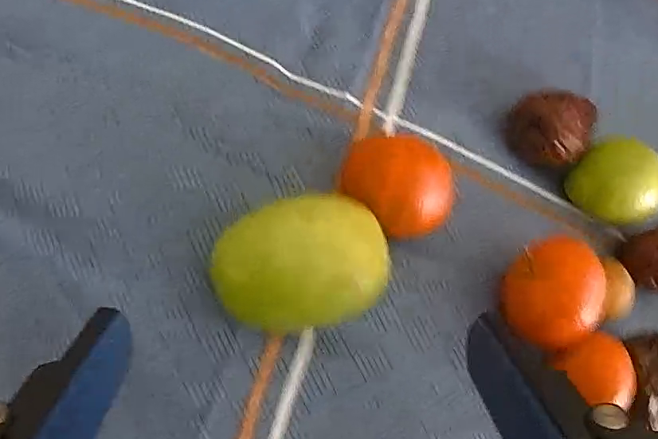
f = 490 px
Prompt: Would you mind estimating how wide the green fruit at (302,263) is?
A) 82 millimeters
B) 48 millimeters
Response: B

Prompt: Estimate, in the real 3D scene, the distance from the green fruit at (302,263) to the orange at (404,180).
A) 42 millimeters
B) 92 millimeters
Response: A

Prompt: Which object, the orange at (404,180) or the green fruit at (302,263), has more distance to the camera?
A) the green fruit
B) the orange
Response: B

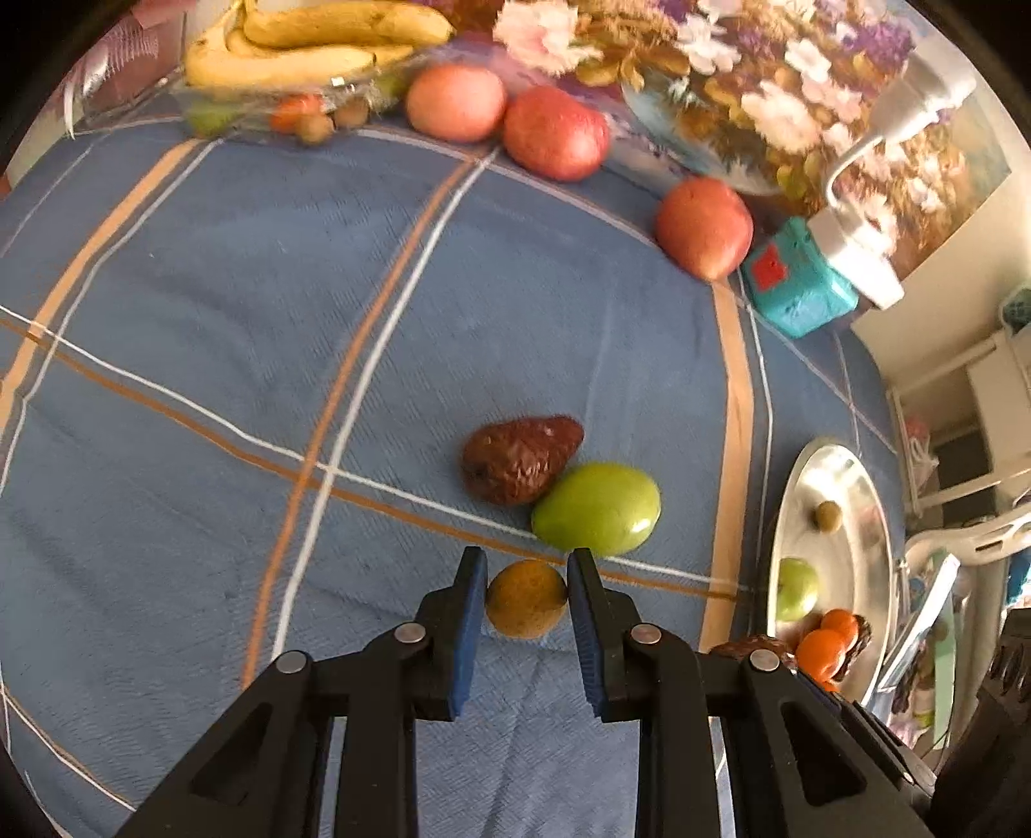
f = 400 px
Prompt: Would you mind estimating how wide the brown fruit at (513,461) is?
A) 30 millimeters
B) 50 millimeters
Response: A

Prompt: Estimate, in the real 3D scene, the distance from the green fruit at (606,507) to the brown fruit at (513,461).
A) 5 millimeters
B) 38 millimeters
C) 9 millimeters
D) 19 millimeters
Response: B

